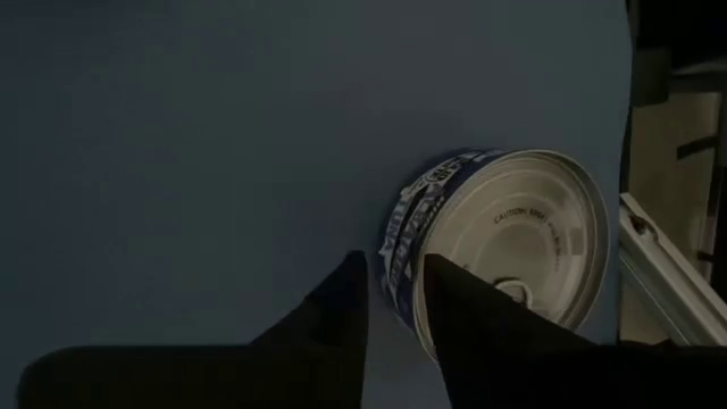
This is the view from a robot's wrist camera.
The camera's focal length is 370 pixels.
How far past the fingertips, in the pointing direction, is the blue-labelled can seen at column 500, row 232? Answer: 0.7 in
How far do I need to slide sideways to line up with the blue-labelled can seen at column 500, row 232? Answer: right by 1.4 in
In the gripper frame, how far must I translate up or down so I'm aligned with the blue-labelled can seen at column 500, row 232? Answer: up by 0.2 in
